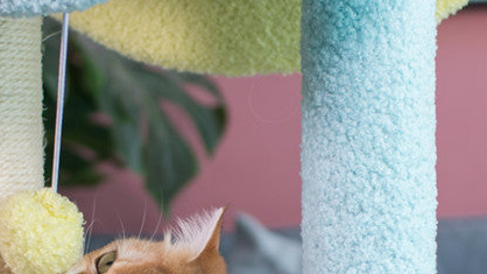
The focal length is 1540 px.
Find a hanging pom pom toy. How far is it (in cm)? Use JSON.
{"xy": [42, 215], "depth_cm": 95.8}
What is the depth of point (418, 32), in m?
0.873
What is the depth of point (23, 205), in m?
0.959
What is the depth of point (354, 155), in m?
0.865
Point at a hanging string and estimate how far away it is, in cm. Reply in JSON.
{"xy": [61, 105], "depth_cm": 98.5}
